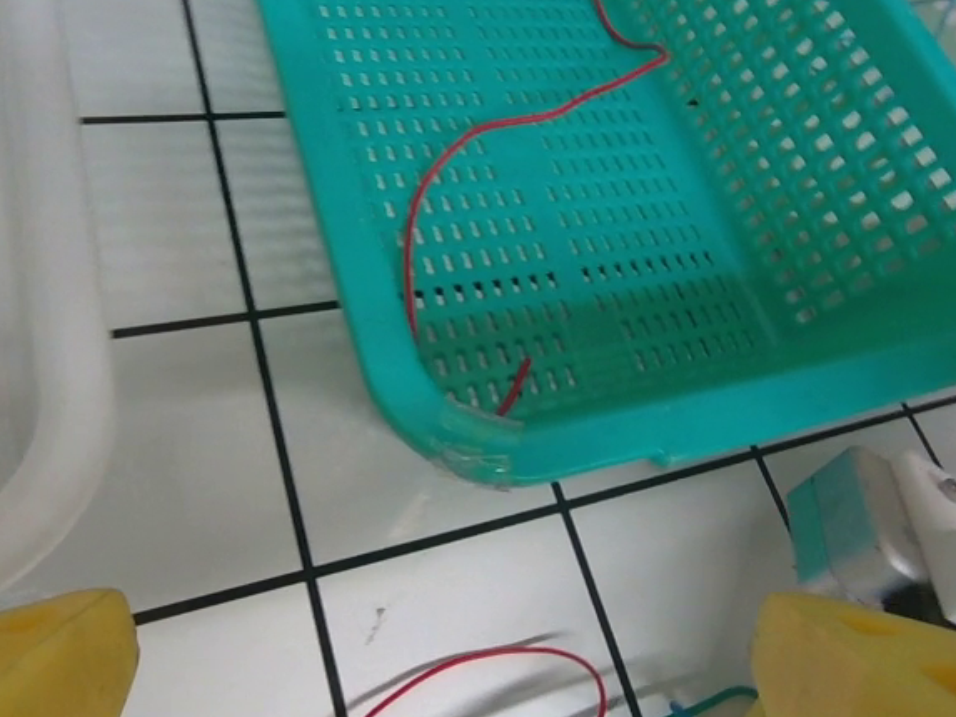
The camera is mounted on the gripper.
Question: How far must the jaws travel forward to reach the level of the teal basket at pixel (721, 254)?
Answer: About 25.4 cm.

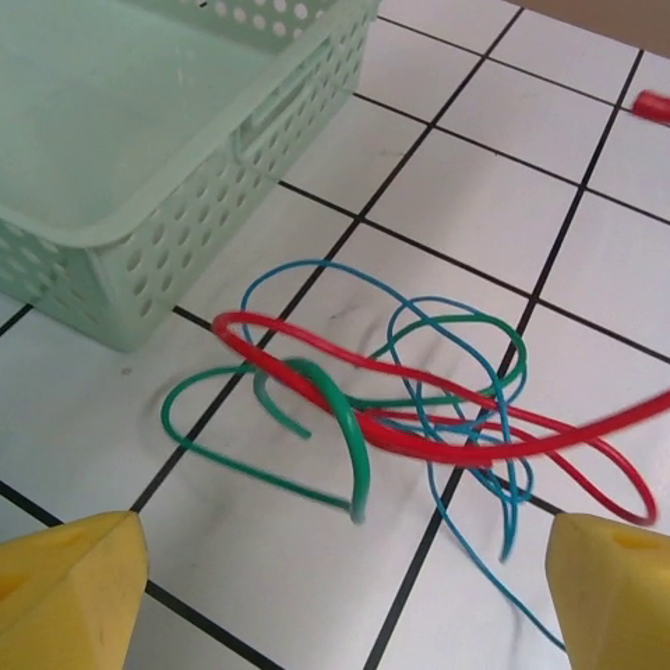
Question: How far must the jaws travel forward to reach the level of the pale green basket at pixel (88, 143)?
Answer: About 25.4 cm.

